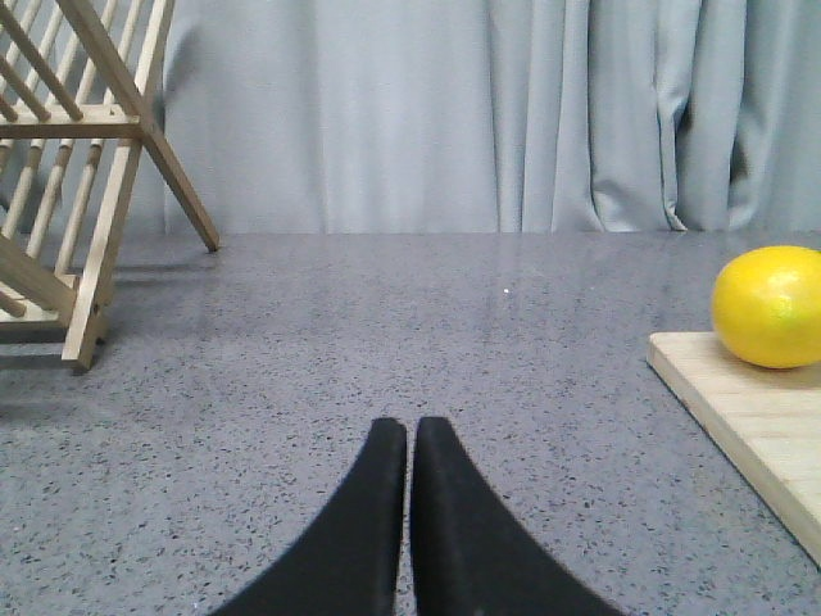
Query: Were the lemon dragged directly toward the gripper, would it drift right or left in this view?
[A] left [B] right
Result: [A]
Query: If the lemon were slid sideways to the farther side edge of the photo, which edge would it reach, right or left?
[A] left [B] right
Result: [A]
